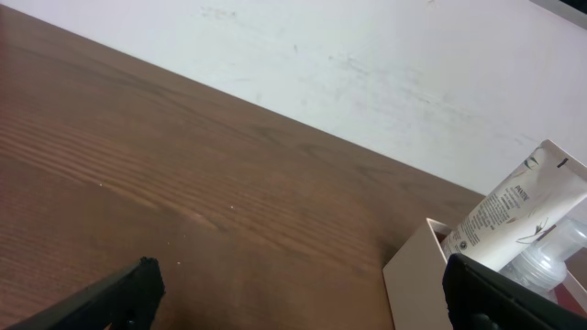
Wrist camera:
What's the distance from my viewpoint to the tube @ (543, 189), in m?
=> 0.224 m
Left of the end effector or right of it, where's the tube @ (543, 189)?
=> right
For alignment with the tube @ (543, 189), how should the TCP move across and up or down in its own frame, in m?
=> right 0.189 m, down 0.043 m
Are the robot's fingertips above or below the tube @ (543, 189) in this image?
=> below
